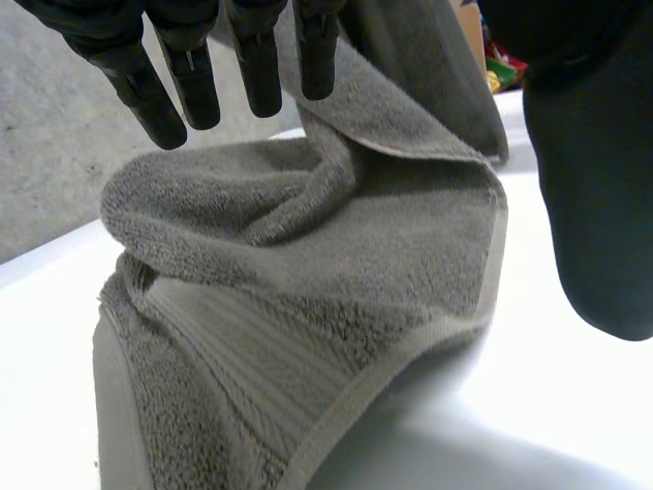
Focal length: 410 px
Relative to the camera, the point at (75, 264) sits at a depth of 18.9 inches.
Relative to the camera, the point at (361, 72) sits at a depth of 12.8 inches.
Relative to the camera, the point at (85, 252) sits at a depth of 20.2 inches.
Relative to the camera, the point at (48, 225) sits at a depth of 24.6 inches.
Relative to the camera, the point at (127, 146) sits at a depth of 28.0 inches.
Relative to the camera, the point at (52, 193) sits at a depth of 24.8 inches.
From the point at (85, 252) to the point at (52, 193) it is 7.4 inches.
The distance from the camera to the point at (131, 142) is 28.2 inches.
